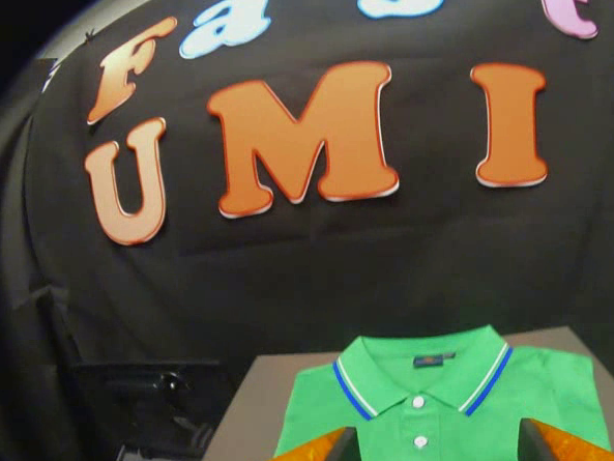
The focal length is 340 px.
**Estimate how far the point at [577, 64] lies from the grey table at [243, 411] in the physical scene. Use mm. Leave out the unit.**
1037

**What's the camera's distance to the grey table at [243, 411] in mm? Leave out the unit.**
296

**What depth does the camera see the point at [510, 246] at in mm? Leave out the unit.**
673

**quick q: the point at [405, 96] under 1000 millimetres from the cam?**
Yes.

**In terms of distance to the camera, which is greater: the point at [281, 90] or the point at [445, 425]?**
point at [281, 90]

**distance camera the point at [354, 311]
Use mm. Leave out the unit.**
756

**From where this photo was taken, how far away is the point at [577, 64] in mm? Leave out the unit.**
568

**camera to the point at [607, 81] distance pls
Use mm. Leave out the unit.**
552

